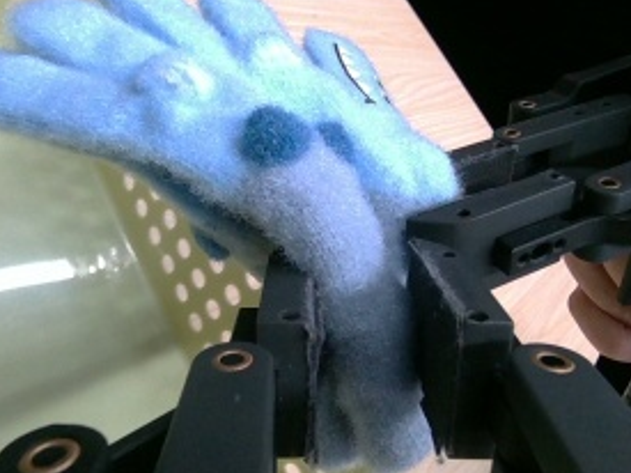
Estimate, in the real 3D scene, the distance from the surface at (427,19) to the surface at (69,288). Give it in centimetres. Roughly 65.6 cm in a straight line.
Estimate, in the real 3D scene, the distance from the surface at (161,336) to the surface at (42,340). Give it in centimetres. Roughly 5.0 cm in a straight line.
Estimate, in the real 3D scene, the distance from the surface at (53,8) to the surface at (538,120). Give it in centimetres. Roughly 13.0 cm in a straight line.
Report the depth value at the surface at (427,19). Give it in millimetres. Roughly 717 mm.
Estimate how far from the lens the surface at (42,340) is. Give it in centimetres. Estimated at 20.3 cm.
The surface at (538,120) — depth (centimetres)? The depth is 15.1 cm.
